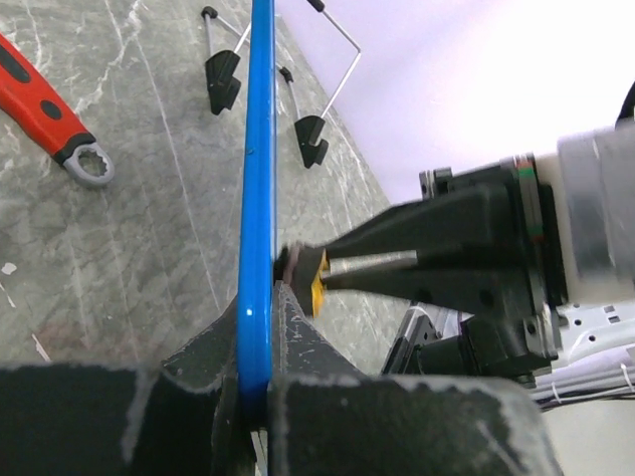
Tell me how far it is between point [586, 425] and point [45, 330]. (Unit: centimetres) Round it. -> Approx. 103 cm.
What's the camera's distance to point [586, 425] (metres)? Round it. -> Approx. 0.91 m.
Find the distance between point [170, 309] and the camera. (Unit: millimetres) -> Approx. 291 mm.
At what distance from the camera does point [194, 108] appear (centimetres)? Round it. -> Approx. 41 cm.
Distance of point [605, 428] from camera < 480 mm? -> Nope.
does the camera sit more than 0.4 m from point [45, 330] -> Nope.
